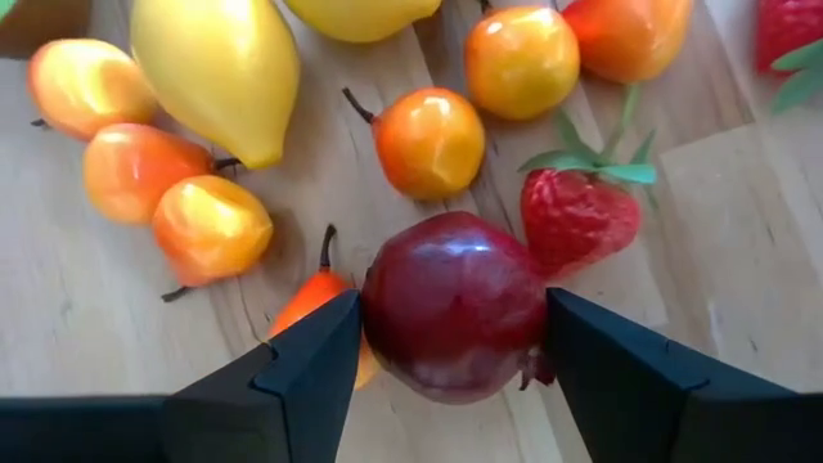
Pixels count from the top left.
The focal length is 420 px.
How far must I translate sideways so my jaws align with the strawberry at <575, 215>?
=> Probably 2.7 centimetres to the right.
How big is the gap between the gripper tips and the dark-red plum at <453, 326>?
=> 2.1 centimetres from the fingertips.
